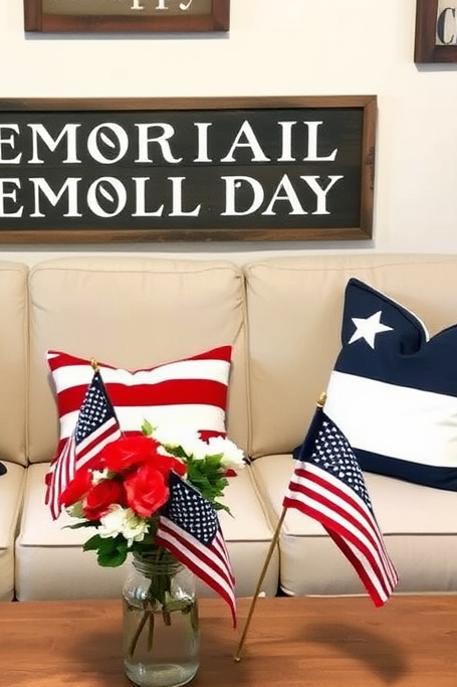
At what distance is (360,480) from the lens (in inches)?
79.1

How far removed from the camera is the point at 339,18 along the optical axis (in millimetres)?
3164

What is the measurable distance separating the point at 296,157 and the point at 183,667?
1.61 meters

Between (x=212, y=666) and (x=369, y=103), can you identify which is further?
(x=369, y=103)

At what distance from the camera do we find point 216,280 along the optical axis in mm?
3062

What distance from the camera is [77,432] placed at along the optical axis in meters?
2.00

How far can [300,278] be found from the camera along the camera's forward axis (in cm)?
309

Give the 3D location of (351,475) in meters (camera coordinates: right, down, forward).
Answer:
(0.19, 0.21, 2.00)

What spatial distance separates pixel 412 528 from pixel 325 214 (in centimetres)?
100

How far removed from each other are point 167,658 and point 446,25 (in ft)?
6.21

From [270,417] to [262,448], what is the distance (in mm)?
79

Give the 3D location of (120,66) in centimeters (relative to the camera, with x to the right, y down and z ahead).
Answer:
(-28, -71, 313)

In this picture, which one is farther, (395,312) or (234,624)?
(395,312)

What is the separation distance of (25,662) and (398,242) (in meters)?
1.70

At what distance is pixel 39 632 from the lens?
84.5 inches

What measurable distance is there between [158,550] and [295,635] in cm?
41

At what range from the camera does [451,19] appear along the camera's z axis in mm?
3167

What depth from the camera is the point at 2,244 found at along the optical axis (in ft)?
10.5

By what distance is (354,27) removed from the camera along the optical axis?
3173mm

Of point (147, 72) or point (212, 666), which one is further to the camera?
point (147, 72)

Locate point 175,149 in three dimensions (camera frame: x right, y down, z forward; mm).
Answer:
(-138, -502, 3182)
